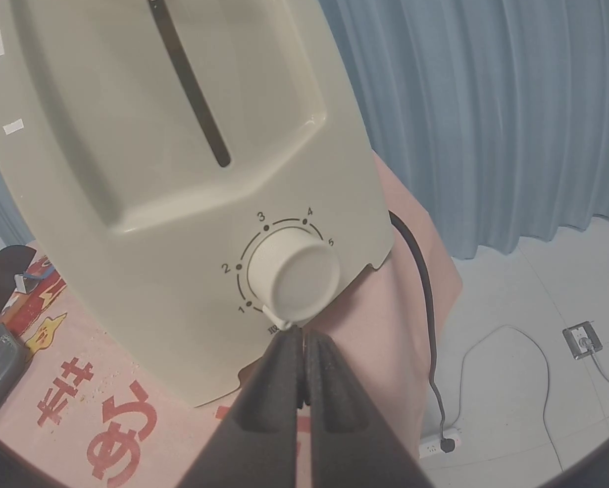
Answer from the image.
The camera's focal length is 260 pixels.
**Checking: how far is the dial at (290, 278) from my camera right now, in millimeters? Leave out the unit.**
78

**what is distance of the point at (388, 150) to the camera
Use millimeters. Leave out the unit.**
801

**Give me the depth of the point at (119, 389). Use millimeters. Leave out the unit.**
112

